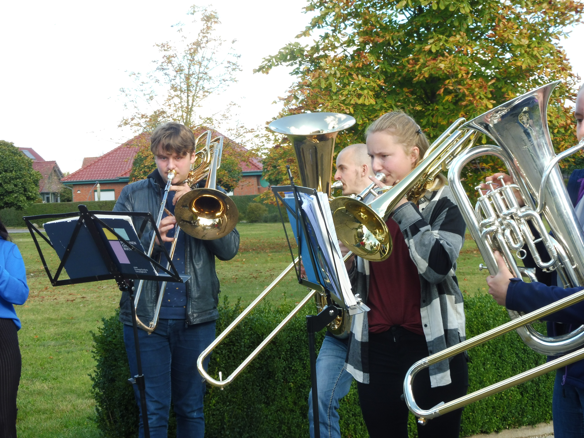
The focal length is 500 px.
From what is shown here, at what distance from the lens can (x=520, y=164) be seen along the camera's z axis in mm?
1989

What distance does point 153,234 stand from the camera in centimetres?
286

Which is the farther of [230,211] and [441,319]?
[230,211]

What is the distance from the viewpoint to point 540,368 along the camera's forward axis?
1657 millimetres

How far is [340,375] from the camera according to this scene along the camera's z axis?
9.10 feet

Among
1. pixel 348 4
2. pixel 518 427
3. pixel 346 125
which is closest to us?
pixel 346 125

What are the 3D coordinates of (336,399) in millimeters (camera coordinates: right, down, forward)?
(248, 999, 2762)

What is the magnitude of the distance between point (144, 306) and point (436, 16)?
574 centimetres

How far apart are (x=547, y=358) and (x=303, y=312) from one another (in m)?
1.82

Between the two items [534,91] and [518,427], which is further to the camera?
[518,427]

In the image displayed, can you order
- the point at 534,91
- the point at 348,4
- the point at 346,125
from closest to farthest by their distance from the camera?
the point at 534,91, the point at 346,125, the point at 348,4

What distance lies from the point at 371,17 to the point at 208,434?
18.5ft

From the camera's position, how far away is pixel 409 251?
215cm

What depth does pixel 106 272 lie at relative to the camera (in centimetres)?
257

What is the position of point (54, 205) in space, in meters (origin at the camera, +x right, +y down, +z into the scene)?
(-14.30, -0.82, 30.16)

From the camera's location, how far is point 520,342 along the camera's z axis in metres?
4.24

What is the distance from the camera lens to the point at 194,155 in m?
3.08

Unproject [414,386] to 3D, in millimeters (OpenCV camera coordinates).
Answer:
(533, 729, 2176)

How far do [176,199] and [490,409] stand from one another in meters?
3.04

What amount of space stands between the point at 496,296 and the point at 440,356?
0.37m

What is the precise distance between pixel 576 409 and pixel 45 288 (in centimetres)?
1031

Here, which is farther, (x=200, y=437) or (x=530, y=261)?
(x=200, y=437)

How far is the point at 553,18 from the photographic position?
6.82 m
